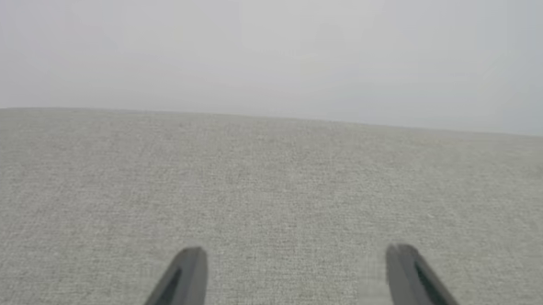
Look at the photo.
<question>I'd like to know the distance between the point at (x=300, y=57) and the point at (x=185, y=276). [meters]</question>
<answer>0.461 meters</answer>
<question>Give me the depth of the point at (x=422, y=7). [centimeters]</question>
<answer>50.4 centimeters</answer>
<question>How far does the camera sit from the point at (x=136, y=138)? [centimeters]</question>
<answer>39.7 centimeters</answer>
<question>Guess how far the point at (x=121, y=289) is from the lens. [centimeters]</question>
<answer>23.9 centimeters</answer>
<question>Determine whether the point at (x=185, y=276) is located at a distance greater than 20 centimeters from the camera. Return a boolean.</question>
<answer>false</answer>
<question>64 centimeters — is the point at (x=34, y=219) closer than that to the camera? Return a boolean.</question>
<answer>true</answer>
